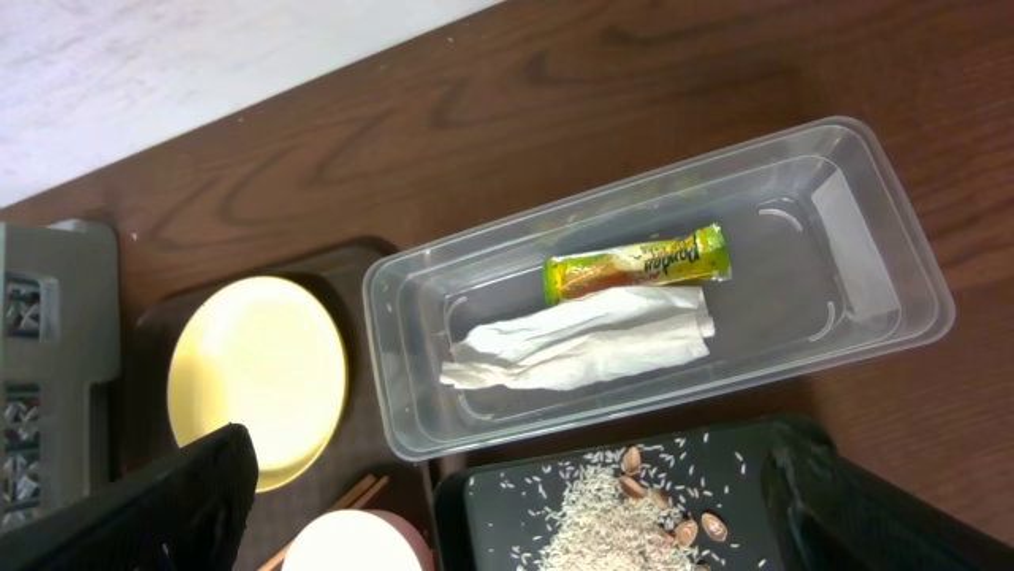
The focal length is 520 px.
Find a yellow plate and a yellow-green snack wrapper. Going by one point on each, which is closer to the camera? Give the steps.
Yellow plate: pixel (259, 373), depth ≈ 46.9 cm
Yellow-green snack wrapper: pixel (688, 259), depth ≈ 36.3 cm
Comparison: 36.3 < 46.9
Closer: yellow-green snack wrapper
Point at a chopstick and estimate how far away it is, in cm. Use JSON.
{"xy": [365, 490], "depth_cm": 42.2}
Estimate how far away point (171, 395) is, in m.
0.47
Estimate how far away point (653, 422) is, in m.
0.38
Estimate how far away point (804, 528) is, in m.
0.08
